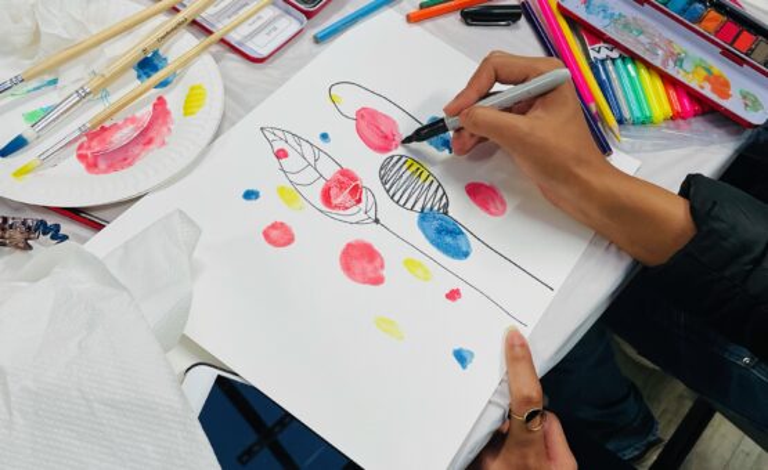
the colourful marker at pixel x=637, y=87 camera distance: 31 inches
